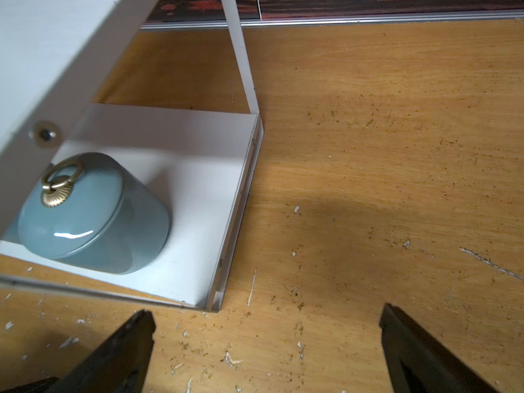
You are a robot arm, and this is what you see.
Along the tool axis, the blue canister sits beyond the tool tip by 0.07 meters.
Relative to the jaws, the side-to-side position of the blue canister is 0.11 meters left.
